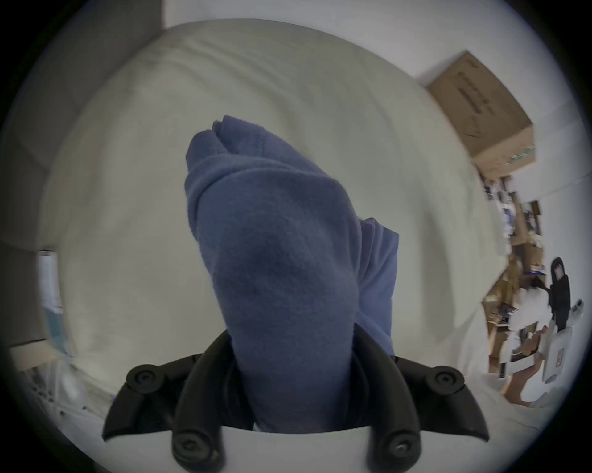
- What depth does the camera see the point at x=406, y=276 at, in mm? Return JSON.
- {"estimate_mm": 225}
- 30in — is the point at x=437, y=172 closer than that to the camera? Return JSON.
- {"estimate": true}
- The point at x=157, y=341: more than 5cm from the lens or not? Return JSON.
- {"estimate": true}
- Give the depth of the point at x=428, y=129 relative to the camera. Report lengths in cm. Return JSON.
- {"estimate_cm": 37.7}
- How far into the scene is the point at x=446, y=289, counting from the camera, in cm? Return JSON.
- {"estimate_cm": 25.7}
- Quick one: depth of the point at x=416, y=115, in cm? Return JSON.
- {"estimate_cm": 37.4}
